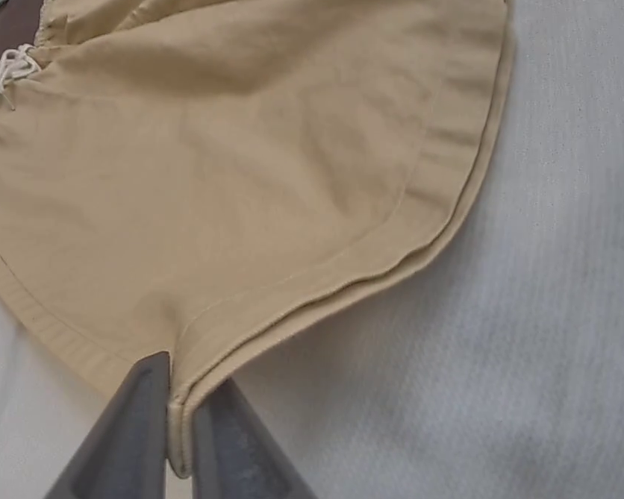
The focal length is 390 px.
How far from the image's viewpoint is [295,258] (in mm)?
140

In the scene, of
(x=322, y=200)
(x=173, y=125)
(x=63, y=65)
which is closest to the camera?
(x=322, y=200)

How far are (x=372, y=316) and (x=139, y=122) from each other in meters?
0.171

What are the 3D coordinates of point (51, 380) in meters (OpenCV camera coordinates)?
(-0.127, 0.076, 0.171)

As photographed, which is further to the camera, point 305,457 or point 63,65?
point 63,65

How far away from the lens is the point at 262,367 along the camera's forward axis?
13.9 centimetres

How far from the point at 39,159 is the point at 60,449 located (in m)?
0.191

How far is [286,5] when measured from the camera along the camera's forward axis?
17.1 centimetres

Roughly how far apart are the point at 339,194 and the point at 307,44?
0.081 meters

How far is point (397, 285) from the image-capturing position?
133mm

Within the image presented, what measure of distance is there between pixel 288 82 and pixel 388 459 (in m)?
0.156

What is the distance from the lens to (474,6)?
140mm

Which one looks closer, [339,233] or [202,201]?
[339,233]

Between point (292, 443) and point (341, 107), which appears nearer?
point (292, 443)

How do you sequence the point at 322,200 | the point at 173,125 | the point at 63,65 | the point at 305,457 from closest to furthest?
1. the point at 305,457
2. the point at 322,200
3. the point at 173,125
4. the point at 63,65

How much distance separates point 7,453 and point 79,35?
0.347 metres

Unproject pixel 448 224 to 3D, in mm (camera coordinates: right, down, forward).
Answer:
(43, -7, 127)

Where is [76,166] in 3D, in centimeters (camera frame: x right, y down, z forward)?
(-14.5, -4.8, 20.7)

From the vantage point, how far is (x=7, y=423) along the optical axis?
17.0cm

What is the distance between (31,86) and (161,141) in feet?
0.690

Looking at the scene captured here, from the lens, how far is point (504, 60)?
0.138m

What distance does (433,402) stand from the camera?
4.67 inches

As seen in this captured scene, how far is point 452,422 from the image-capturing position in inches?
4.51
